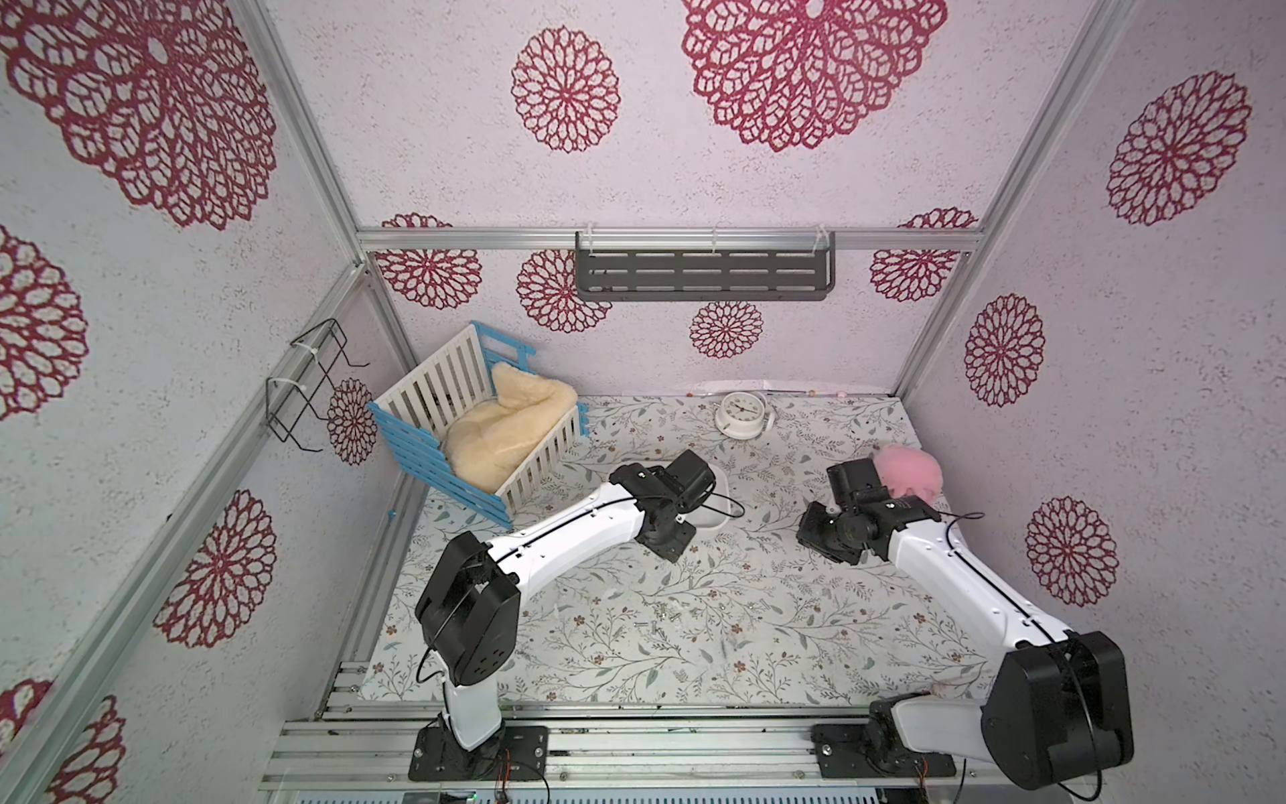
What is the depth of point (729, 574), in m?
0.94
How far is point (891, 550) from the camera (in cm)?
59.4
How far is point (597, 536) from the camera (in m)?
0.54
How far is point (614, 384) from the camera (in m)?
1.25
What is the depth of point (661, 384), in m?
1.26
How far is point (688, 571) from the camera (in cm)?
95.0
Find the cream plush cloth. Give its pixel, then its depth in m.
(525, 404), 1.118 m
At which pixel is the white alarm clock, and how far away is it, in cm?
(742, 415), 115.0 cm
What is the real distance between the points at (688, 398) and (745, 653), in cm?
62.6
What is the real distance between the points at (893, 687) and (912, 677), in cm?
3.9
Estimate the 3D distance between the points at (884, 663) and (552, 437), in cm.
73.8
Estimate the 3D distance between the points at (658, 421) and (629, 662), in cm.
55.6
